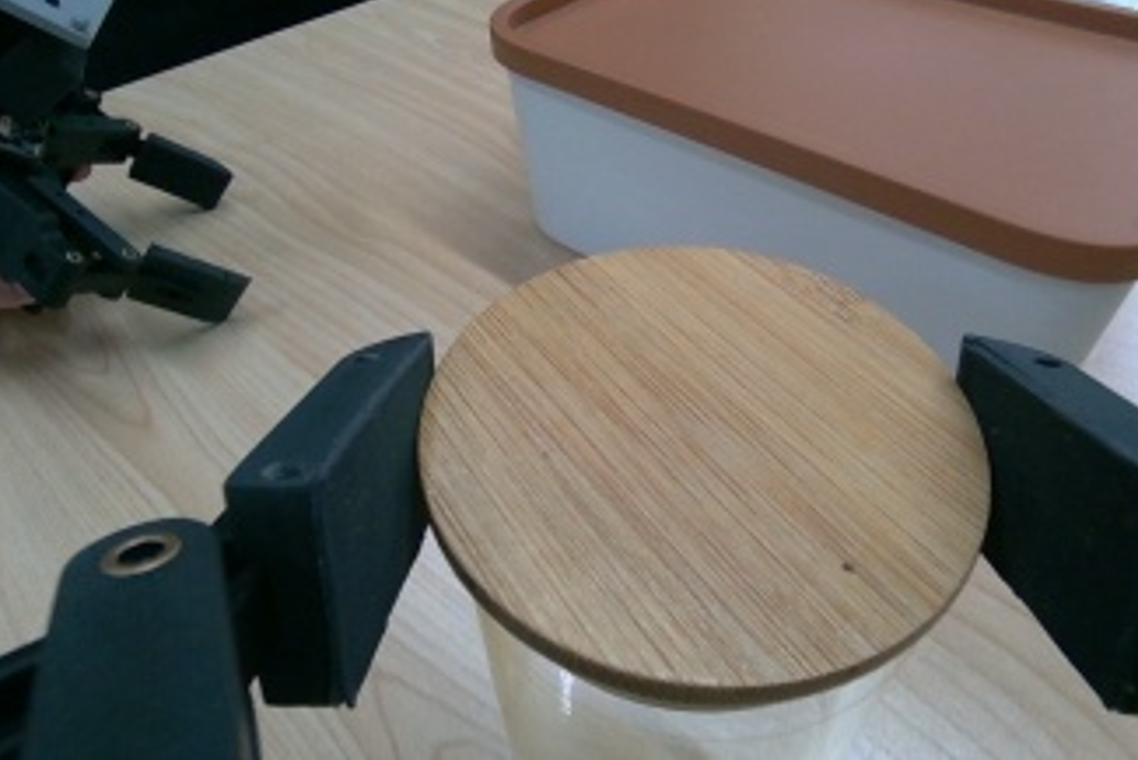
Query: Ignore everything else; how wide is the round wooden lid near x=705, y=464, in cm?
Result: 5.5 centimeters
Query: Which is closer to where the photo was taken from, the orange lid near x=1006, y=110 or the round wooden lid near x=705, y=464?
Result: the round wooden lid
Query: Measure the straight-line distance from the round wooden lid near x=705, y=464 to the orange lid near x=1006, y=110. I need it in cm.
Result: 24.2 centimeters
